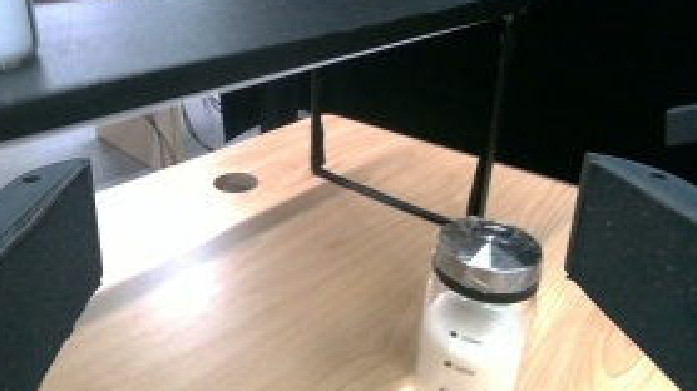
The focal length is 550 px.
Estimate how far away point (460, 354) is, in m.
0.336
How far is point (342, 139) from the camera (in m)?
0.837
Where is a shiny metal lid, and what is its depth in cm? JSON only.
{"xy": [487, 254], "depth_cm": 32.0}
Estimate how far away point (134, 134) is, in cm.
217.8
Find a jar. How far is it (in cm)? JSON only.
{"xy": [477, 322], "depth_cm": 32.5}
